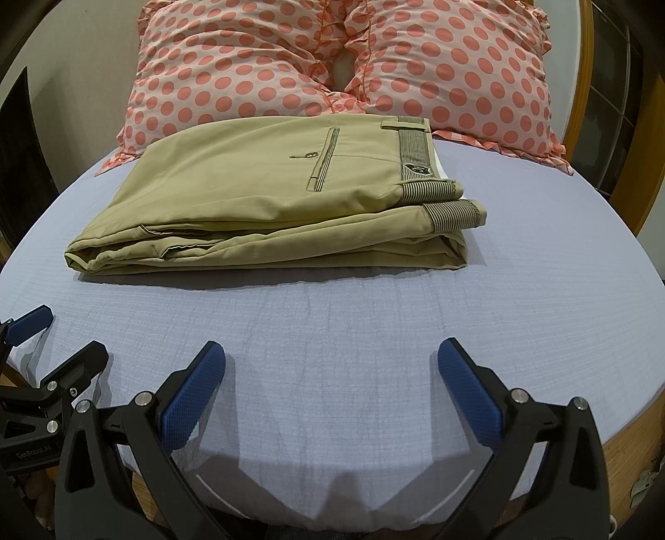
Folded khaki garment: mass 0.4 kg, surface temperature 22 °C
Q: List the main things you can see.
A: I can see two polka-dot pillows, a folded khaki garment, a pale sheet, black gripper parts with blue pads and some wooden flooring.
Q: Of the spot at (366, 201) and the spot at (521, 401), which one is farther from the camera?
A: spot at (366, 201)
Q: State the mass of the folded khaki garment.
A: The folded khaki garment has a mass of 0.4 kg.
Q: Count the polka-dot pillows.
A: Two pillows
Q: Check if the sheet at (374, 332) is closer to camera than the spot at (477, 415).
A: no
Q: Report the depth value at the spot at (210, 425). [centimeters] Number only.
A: 8.9
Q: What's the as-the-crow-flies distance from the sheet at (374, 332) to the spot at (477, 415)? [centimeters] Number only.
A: 6.6
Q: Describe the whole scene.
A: A folded olive-khaki garment lies on a bed covered with a pale, bluish-white sheet, in front of two white pillows with coral polka dots and ruffled edges. Black gripper fingers with blue pads reach in from the bottom of the view, and another similar black gripper part shows at the left edge. Parts of a wooden floor and wood-trimmed frames are visible around the bed.
